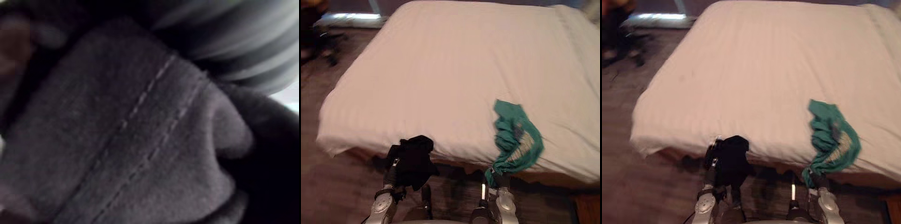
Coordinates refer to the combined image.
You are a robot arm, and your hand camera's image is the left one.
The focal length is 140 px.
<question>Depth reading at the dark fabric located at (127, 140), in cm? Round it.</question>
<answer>5</answer>
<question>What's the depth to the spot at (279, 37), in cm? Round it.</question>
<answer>6</answer>
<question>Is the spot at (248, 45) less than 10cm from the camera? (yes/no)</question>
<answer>yes</answer>
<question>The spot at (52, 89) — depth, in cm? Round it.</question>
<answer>6</answer>
